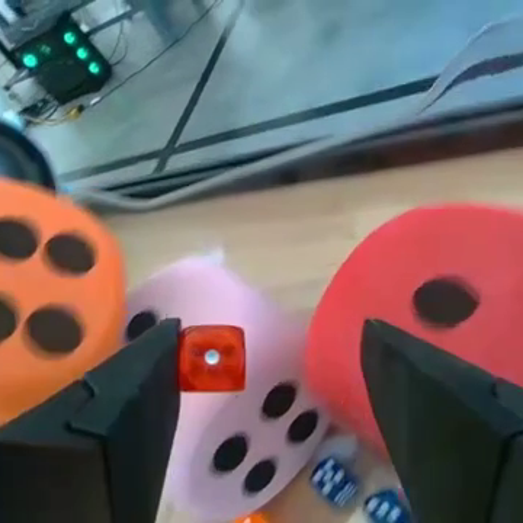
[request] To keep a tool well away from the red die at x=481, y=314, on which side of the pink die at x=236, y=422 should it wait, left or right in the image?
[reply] Left.
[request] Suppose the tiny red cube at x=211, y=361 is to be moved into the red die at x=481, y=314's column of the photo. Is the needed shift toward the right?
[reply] Yes.
